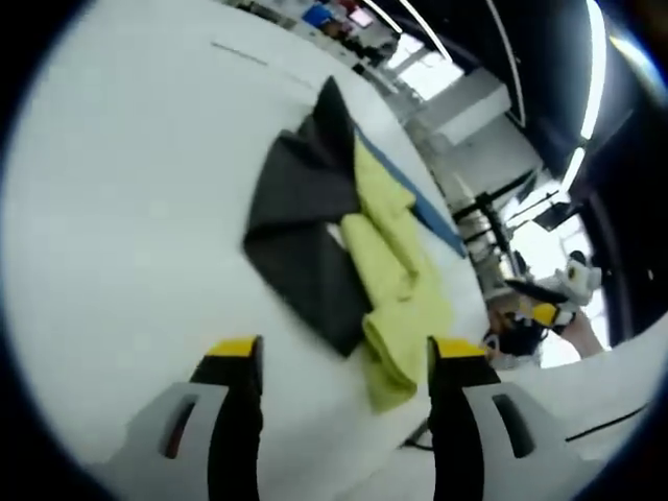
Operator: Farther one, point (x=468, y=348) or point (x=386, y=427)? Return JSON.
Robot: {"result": "point (x=386, y=427)"}
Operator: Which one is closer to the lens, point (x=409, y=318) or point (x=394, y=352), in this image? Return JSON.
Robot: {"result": "point (x=394, y=352)"}
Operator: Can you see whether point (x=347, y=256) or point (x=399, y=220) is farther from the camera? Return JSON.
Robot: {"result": "point (x=399, y=220)"}
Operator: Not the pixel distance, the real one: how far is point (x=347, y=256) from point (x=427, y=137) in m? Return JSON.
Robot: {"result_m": 3.575}
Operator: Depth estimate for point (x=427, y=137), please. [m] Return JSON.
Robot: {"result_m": 3.046}
